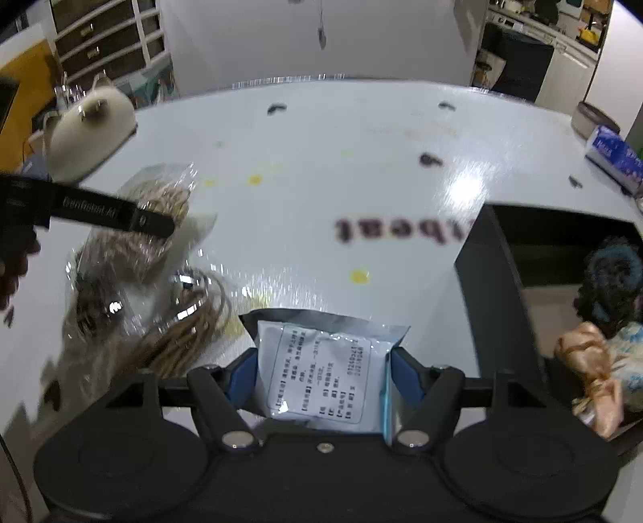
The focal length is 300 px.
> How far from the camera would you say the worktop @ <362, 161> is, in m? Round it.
0.30 meters
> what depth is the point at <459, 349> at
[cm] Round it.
19 centimeters
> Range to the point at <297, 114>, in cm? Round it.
36 centimeters
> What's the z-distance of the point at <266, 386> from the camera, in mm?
119 millimeters
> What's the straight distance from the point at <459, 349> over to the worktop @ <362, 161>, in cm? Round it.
21 centimeters
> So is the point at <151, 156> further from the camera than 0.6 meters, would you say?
no
